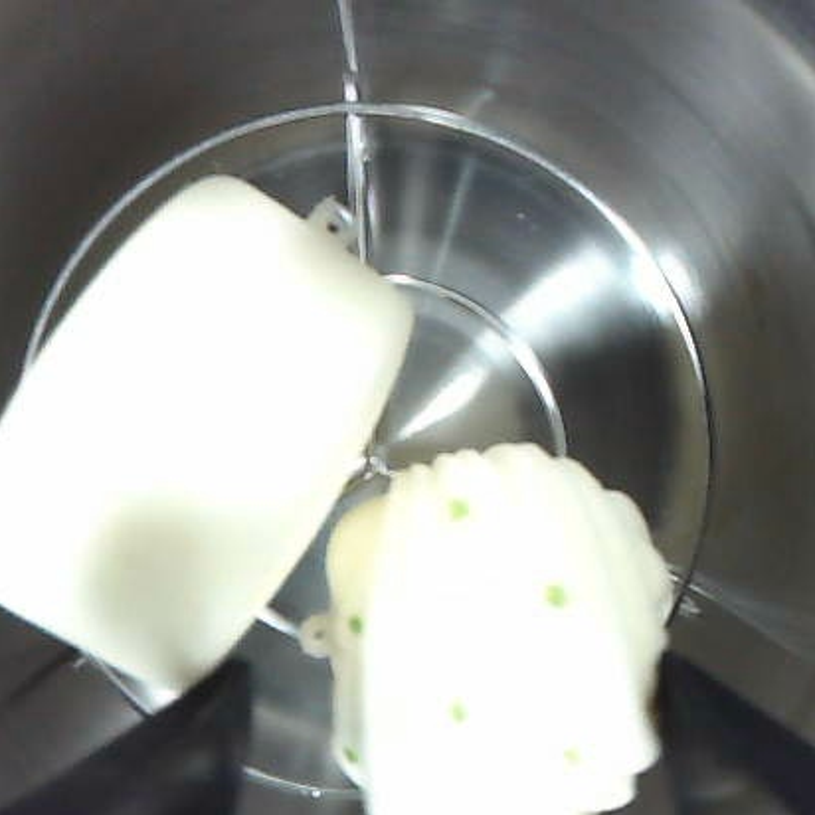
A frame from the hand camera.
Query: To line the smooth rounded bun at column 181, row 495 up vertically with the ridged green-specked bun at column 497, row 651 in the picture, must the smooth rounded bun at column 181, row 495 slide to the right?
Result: yes
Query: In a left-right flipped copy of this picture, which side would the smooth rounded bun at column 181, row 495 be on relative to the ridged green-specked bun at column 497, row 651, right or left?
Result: right
